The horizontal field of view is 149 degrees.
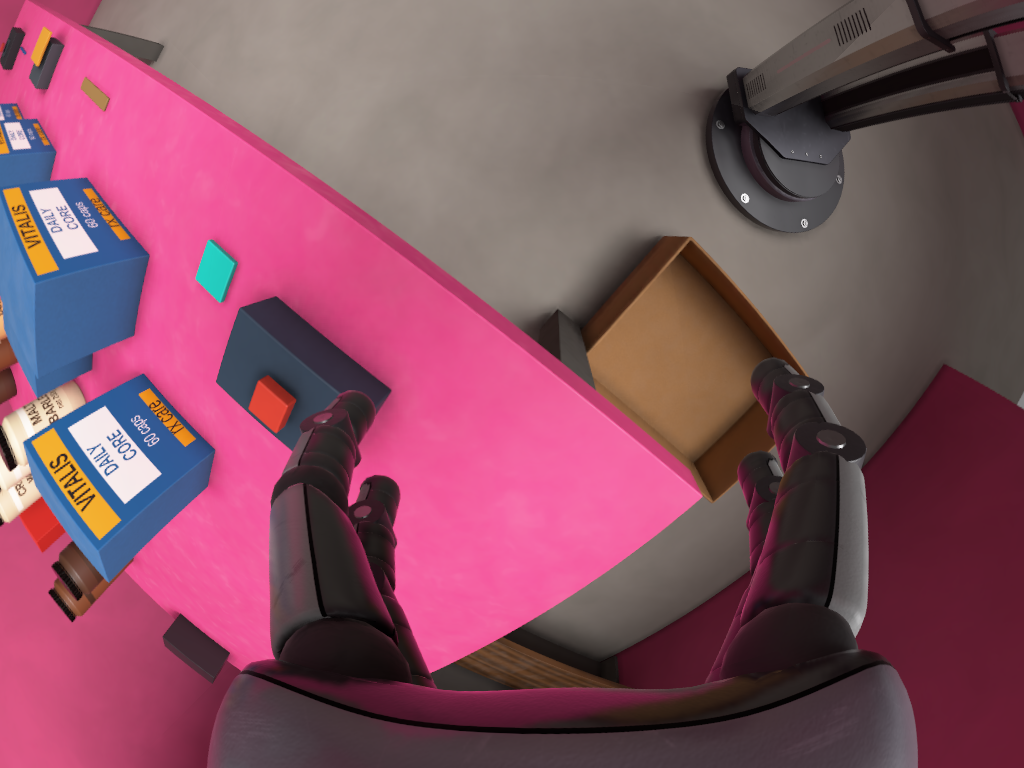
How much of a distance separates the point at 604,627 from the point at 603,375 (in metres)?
1.270

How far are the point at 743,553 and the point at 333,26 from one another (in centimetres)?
247.0

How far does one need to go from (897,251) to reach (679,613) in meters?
1.769

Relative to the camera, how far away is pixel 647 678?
1393 millimetres

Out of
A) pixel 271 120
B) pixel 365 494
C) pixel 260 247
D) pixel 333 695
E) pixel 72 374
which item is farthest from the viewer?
pixel 271 120

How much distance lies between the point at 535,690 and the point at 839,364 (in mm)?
1503

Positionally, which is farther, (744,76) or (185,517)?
(744,76)

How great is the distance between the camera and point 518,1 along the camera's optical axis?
2.445 feet

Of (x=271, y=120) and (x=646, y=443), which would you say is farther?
(x=271, y=120)

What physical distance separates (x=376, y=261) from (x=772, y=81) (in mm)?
906

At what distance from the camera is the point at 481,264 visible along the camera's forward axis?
105.5cm

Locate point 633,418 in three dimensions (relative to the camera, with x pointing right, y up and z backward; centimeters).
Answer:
(34.7, -9.8, -108.6)

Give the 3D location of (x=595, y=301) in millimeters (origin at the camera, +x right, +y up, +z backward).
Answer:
(232, 229, -1060)

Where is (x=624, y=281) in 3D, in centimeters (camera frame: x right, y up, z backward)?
(30.7, 27.9, -102.0)

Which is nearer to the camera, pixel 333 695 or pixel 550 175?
pixel 333 695

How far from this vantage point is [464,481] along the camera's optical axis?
376mm

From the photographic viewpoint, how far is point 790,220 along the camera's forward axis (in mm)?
857

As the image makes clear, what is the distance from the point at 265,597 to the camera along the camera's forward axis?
1.736 feet

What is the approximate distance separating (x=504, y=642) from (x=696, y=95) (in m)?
1.819

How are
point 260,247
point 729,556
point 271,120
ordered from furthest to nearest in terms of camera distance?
point 729,556
point 271,120
point 260,247

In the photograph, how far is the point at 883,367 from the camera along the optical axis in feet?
3.284

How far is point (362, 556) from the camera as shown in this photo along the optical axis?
0.062m

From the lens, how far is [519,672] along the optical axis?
1229mm
